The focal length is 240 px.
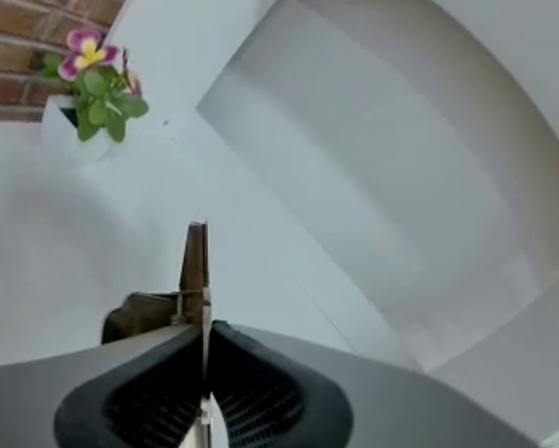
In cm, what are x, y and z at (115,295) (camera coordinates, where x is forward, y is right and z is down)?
(17.8, -14.0, 6.7)

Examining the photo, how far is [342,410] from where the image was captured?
0.056 m

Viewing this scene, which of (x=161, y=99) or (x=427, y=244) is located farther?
(x=427, y=244)

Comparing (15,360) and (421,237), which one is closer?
(15,360)

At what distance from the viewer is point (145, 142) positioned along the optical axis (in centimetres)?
36.3

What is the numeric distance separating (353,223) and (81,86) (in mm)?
488

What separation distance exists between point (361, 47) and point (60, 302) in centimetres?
58.5

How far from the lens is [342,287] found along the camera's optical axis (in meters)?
0.426

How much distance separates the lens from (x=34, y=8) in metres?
0.144

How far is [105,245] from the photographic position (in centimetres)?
19.8

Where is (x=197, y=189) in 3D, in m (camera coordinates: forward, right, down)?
(0.391, -0.137, -0.058)

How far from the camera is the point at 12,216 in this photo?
13.0 centimetres

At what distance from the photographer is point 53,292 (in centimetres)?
13.5

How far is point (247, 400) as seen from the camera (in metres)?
0.083

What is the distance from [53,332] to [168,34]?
1.210ft

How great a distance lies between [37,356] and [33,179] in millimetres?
177

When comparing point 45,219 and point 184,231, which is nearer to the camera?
point 45,219

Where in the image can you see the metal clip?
(192,258)
